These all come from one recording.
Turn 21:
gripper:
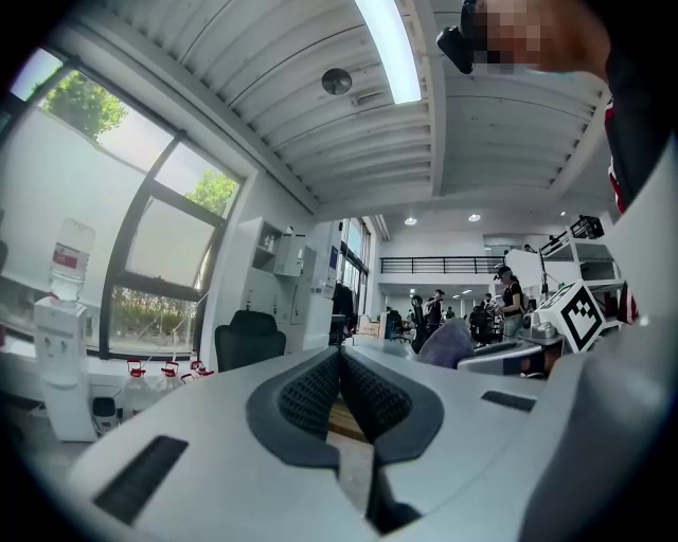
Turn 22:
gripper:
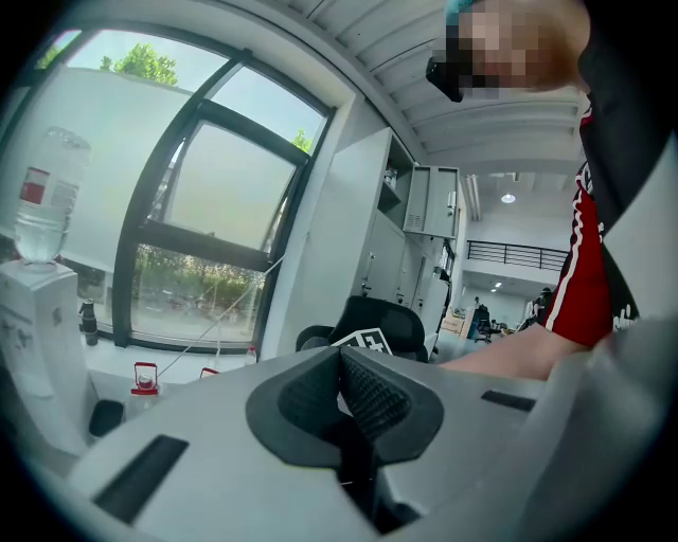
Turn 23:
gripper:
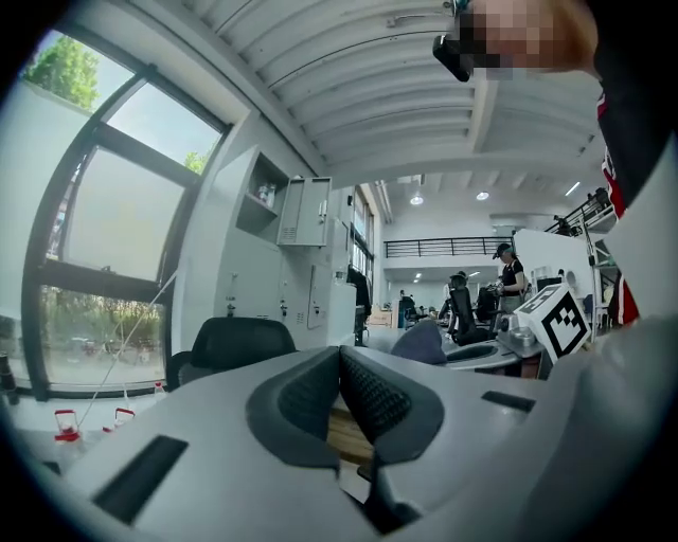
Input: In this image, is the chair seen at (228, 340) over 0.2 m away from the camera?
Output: Yes.
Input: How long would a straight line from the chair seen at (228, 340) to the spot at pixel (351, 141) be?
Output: Around 2.28 m, point to point.
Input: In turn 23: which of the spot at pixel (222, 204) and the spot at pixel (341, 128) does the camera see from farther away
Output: Looks like the spot at pixel (341, 128).
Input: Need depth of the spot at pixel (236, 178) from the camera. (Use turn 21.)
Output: The camera is 1.75 m from the spot at pixel (236, 178).
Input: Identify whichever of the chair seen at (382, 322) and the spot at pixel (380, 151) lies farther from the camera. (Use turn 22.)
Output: My answer is the spot at pixel (380, 151).
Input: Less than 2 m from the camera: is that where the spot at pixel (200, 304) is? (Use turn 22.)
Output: Yes.
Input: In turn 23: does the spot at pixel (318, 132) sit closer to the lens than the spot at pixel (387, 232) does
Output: Yes.
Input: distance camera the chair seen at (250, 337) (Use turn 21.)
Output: 1.08 m.
